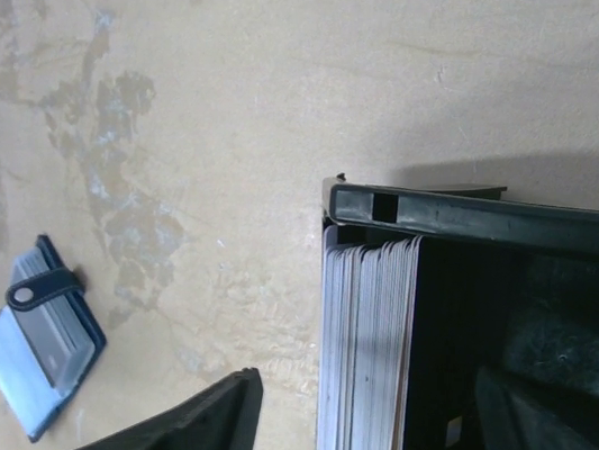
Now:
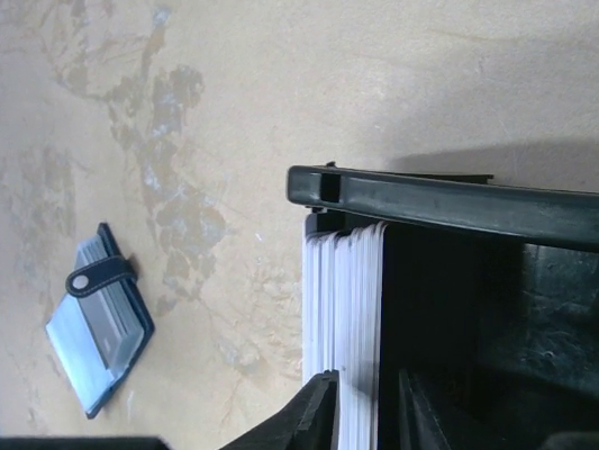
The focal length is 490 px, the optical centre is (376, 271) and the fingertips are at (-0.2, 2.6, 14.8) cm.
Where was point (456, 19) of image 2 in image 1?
[414, 32]
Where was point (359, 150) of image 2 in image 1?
[322, 155]
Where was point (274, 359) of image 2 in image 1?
[241, 363]
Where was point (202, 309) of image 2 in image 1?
[160, 319]
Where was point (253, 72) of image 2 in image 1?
[209, 79]
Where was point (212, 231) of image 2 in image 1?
[170, 239]
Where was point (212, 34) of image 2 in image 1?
[163, 40]
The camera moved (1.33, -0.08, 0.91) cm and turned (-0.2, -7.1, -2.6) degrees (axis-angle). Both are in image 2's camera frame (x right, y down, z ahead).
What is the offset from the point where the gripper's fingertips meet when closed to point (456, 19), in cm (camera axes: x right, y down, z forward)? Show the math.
Same point in image 1: (414, 32)
Lens distortion: small
Corrected for the turn = (414, 32) rotated by (0.2, 7.1, 2.6) degrees = (487, 29)
Shift in x = 487 - 456 = 31 px
Pixels from centre = 487 - 376 = 111 px
Depth = (focal length * move right - pixels from centre * move ahead) / shift = (490 * 1.33 - 111 * 0.91) / 31 = (651.7 - 101.01) / 31 = 550.69 / 31 = 17.8 cm
Right of the camera = (x - centre x) * depth / focal length = (456 - 376) * 17.8 / 490 = 2.9 cm
Down from the camera = (y - centre y) * depth / focal length = (19 - 271) * 17.8 / 490 = -9.2 cm
From the fingertips = (right, down, depth) - fingertips = (2.9, -9.2, 17.8) - (-0.2, 2.6, 14.8) = (3.1, -11.8, 3.0) cm
Is that point where the fingertips would close? no
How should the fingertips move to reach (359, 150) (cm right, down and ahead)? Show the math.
Same point in image 1: (322, 155)
Lens distortion: small
Corrected for the turn = (322, 155) rotated by (0.2, 7.1, 2.6) degrees = (388, 153)
Shift in x = 388 - 359 = 29 px
Pixels from centre = 388 - 376 = 12 px
Depth = (focal length * move right - pixels from centre * move ahead) / shift = (490 * 1.33 - 12 * 0.91) / 29 = (651.7 - 10.92) / 29 = 640.78 / 29 = 22.1 cm
Right of the camera = (x - centre x) * depth / focal length = (359 - 376) * 22.1 / 490 = -0.8 cm
Down from the camera = (y - centre y) * depth / focal length = (150 - 271) * 22.1 / 490 = -5.5 cm
From the fingertips = (right, down, depth) - fingertips = (-0.8, -5.5, 22.1) - (-0.2, 2.6, 14.8) = (-0.6, -8.1, 7.3) cm
Is that point where the fingertips would close? no
